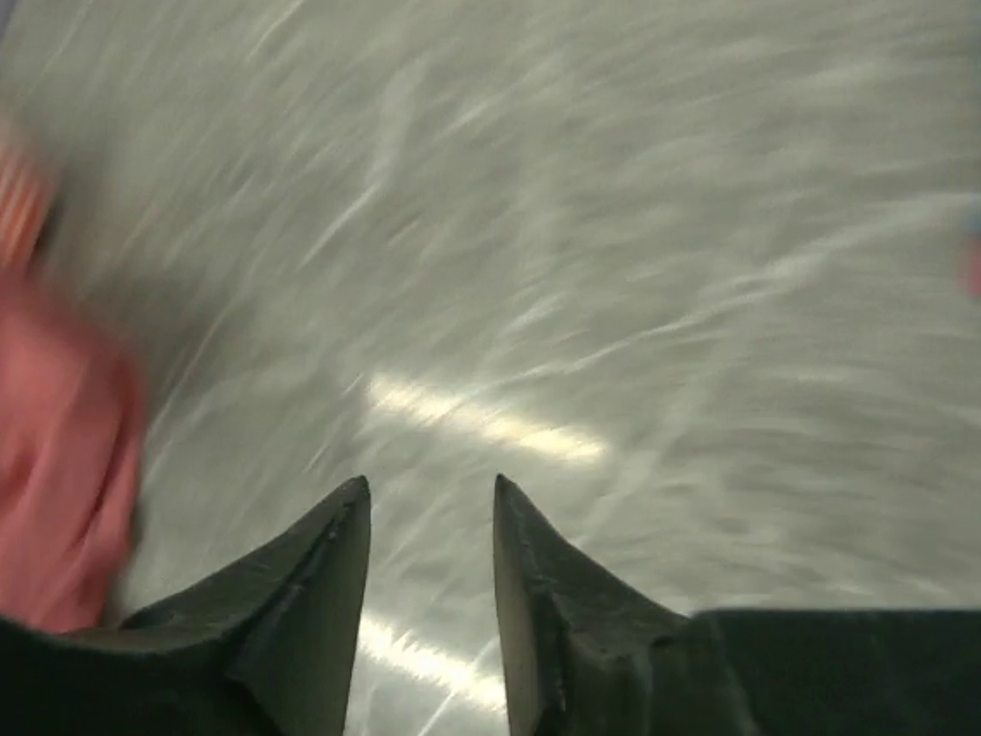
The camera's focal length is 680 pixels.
Question: How far forward is the cloth seen at (16,405), measured from the fingertips along where the gripper points? Use meters. Number only.
Answer: 0.223

Question: Lateral offset, tool tip to the cloth seen at (16,405)? Use meters. Number only. Positive means right.
Answer: -0.306

